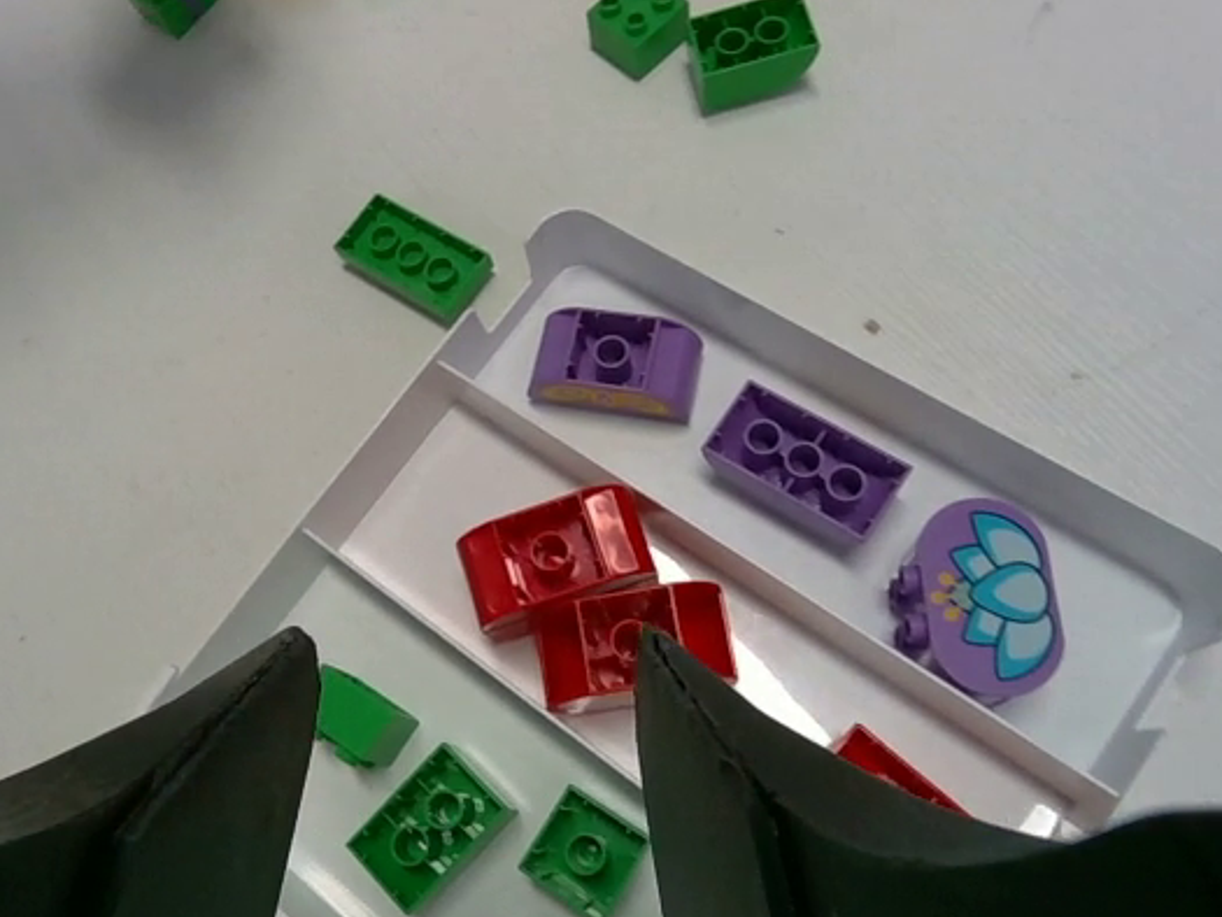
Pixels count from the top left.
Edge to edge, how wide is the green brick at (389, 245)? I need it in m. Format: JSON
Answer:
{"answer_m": 0.036}
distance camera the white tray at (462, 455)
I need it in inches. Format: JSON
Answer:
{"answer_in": 14.3}
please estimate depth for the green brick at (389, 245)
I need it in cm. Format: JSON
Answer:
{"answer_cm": 38.9}
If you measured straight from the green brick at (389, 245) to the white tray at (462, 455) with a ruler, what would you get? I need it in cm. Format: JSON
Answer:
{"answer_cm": 10.2}
